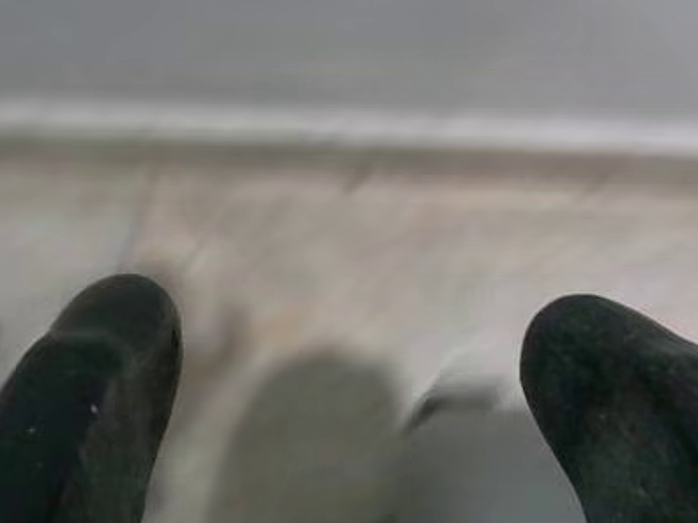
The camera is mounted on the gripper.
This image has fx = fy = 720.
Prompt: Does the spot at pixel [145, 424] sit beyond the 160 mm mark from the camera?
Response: No

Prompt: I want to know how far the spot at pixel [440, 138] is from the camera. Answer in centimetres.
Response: 54.0 cm

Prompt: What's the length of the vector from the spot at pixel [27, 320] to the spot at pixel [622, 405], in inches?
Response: 23.3 in

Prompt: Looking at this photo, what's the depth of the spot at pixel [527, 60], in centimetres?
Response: 44.5 cm

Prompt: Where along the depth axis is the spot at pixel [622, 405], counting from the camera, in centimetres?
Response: 7.9 cm

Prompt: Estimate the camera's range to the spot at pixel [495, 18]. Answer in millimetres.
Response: 403 mm

